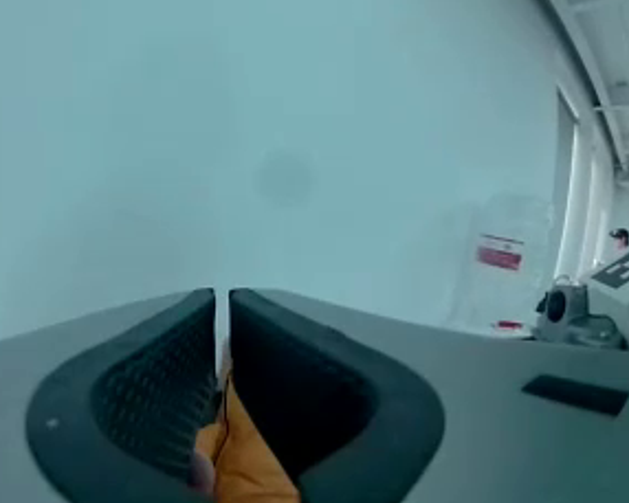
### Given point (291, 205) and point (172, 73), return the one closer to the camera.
Point (172, 73)

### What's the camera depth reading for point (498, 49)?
130.5 cm

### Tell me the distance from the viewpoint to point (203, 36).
51.6 cm

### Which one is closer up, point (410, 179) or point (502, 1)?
Point (410, 179)

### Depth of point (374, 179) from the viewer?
90.7 cm

